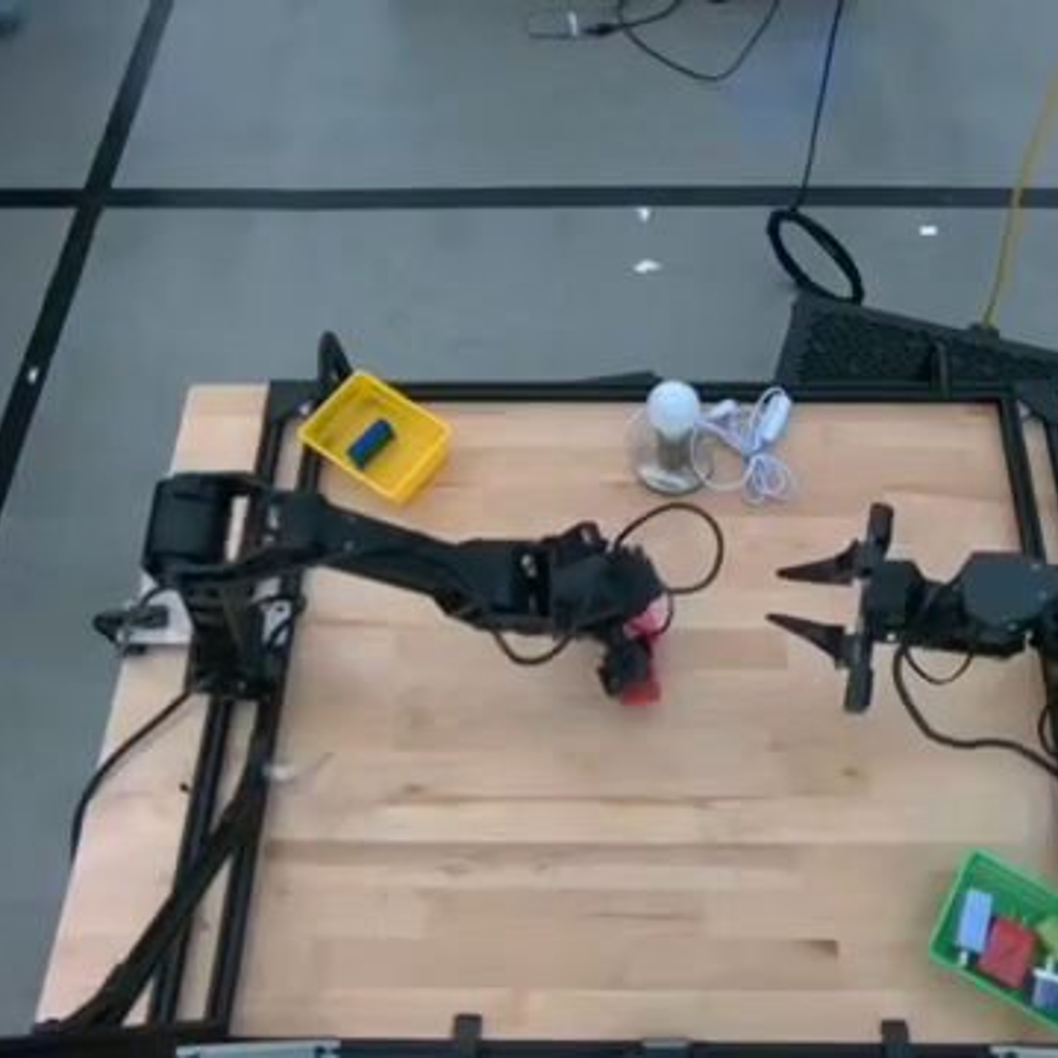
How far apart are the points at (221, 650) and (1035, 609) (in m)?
0.721
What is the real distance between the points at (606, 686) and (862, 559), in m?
0.297
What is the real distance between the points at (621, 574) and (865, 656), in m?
0.224
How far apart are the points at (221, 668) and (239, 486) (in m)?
0.267
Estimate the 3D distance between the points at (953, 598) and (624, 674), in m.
0.332
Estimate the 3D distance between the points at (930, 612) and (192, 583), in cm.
58.1
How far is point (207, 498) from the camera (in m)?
0.699
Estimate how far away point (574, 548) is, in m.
0.986
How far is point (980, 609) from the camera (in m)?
0.725
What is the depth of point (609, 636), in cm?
96.4
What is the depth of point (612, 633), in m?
0.976
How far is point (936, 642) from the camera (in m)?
0.789
